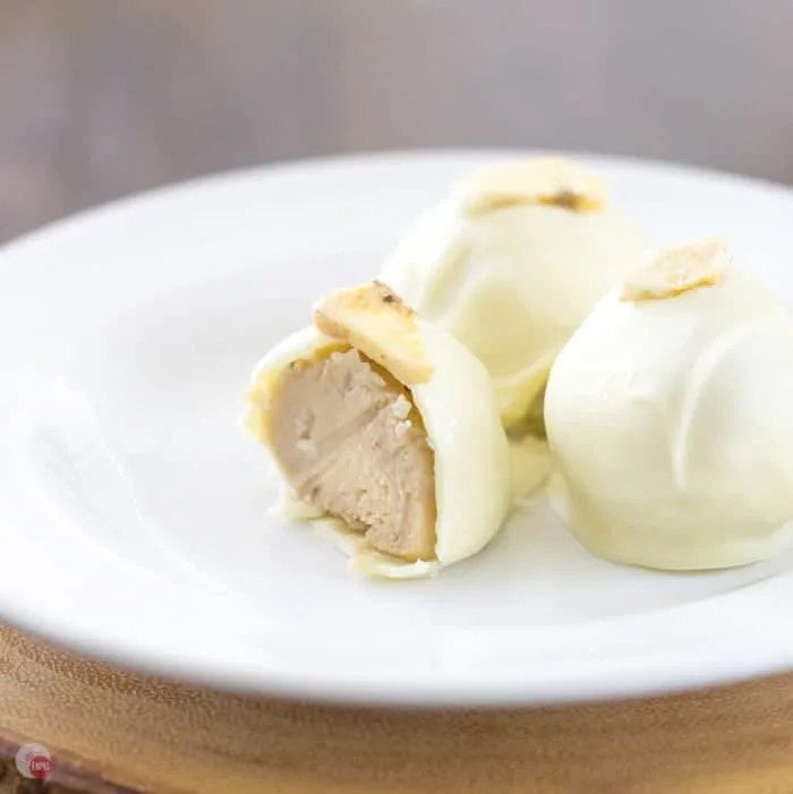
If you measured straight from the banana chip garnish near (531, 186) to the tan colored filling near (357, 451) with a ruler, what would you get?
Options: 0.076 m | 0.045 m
0.045 m
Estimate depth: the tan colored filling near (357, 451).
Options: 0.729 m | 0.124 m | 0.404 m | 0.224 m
0.224 m
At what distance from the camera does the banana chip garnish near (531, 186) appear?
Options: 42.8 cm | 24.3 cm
24.3 cm
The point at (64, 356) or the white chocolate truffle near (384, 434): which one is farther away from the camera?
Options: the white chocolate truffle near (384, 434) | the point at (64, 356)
the point at (64, 356)
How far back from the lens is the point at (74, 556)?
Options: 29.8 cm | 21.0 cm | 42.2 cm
21.0 cm
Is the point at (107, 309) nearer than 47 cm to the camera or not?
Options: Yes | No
Yes
